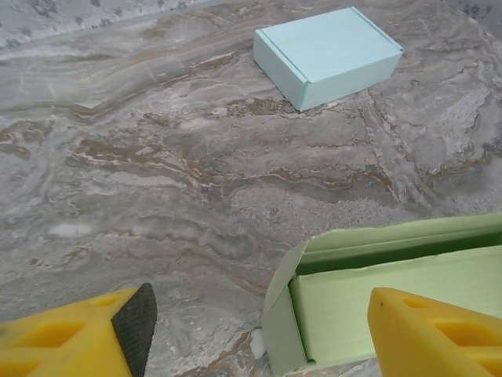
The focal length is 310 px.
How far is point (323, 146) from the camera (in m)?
0.333
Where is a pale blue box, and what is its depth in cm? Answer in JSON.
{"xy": [323, 58], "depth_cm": 34.5}
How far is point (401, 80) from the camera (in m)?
0.408
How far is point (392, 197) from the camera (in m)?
0.308
